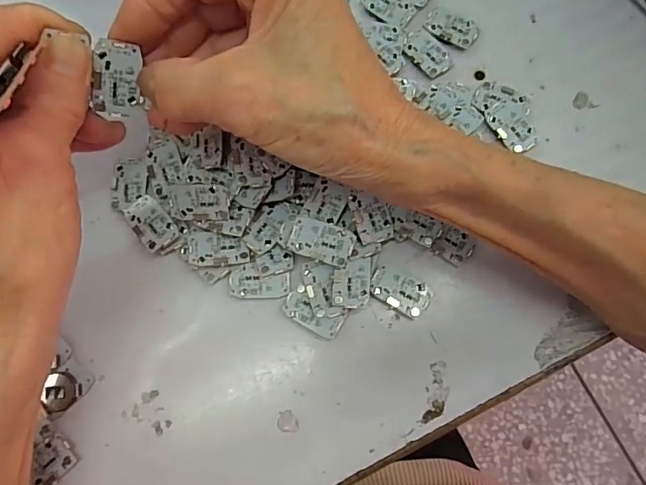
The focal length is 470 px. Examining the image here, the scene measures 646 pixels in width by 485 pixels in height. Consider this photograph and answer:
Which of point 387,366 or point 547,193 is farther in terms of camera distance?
point 387,366

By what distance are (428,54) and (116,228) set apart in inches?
7.51

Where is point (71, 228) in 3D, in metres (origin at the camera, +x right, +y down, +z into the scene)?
(-0.084, -0.005, 0.159)

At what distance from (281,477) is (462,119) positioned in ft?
0.646

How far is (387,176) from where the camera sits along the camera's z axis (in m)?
0.173

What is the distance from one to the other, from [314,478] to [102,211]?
168mm

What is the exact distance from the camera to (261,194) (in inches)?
9.00

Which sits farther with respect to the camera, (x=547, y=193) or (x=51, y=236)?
(x=547, y=193)

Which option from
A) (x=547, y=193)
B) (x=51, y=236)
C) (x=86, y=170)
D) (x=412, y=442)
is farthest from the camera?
(x=86, y=170)

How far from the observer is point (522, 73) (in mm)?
264

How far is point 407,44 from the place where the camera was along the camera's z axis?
26.2 cm

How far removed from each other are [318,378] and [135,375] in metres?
0.089

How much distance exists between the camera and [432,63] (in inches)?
10.20

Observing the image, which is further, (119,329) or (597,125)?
(597,125)

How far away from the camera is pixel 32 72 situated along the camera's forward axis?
0.537 feet

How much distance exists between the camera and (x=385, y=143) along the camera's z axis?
166 millimetres

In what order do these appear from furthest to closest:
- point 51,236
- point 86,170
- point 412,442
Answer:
point 86,170 → point 412,442 → point 51,236

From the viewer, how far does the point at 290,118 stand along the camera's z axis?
0.159m

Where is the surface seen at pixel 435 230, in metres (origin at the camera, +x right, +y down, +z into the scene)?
(0.055, -0.006, 0.230)

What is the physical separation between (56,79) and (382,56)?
16.1cm

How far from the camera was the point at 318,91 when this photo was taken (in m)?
0.157

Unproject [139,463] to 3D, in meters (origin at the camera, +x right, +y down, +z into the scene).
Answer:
(-0.085, 0.103, 0.220)

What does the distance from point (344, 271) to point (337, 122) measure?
8.8cm
